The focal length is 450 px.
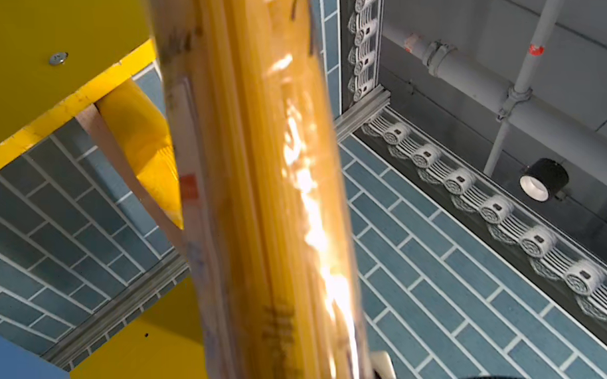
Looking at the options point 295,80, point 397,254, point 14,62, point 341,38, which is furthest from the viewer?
point 397,254

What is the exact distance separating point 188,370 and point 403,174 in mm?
544

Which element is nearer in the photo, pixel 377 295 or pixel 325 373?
pixel 325 373

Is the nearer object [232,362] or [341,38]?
[232,362]

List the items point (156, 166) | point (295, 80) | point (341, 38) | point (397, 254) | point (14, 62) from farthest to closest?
1. point (397, 254)
2. point (341, 38)
3. point (14, 62)
4. point (156, 166)
5. point (295, 80)

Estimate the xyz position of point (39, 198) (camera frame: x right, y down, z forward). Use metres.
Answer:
(-0.377, 0.014, 0.585)

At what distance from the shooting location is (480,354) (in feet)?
2.598

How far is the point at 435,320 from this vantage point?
81.9 centimetres

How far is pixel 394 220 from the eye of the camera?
90.5 cm

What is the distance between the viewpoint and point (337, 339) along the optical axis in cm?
8.4

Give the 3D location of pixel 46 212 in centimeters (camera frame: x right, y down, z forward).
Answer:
(-37.9, 3.2, 60.6)

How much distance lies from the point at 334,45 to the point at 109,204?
470 mm

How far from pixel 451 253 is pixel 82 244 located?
646 mm

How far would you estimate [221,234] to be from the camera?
8.0 cm

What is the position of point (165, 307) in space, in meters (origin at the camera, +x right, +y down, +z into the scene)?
(-0.222, 0.172, 0.691)

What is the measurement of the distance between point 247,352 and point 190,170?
32 millimetres

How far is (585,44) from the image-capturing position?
2.706m

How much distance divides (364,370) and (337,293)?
0.054ft

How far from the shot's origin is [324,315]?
0.271 ft

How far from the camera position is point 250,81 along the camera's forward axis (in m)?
0.076

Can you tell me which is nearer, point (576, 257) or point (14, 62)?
point (14, 62)

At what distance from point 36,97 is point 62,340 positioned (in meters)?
0.755

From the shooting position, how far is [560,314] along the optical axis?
31.78 inches
